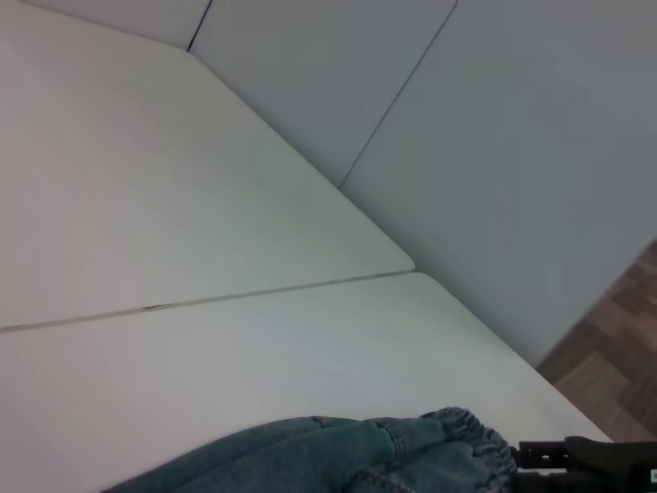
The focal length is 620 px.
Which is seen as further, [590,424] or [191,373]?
[590,424]

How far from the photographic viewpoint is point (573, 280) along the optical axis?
783mm

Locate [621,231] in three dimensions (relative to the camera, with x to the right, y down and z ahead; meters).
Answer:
(0.353, -0.027, 0.748)

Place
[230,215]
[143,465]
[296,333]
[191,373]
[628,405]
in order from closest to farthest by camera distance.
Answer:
[143,465] → [191,373] → [296,333] → [230,215] → [628,405]

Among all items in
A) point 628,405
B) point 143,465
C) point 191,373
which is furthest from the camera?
point 628,405

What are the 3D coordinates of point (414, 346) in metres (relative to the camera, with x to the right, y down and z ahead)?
(0.098, 0.099, 0.672)

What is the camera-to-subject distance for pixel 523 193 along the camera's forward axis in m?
0.811

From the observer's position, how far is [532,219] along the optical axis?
80.6 centimetres

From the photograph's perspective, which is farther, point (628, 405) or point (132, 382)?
point (628, 405)

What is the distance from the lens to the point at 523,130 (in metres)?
0.806

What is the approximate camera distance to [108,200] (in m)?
0.583

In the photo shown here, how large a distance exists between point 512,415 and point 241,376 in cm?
32.9

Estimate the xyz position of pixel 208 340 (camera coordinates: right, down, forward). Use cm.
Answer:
(-9.0, 6.8, 49.6)

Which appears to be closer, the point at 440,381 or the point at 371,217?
the point at 440,381

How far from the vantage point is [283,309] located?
591 millimetres

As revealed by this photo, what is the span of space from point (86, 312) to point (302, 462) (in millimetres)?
184

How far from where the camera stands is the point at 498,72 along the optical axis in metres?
0.821

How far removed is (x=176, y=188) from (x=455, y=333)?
1.207ft

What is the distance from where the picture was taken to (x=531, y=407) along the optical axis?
0.704m

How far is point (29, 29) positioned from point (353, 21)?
1.467 ft

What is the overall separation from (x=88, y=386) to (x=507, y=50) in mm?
663

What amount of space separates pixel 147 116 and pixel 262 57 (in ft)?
1.054

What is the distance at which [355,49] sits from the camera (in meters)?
0.943
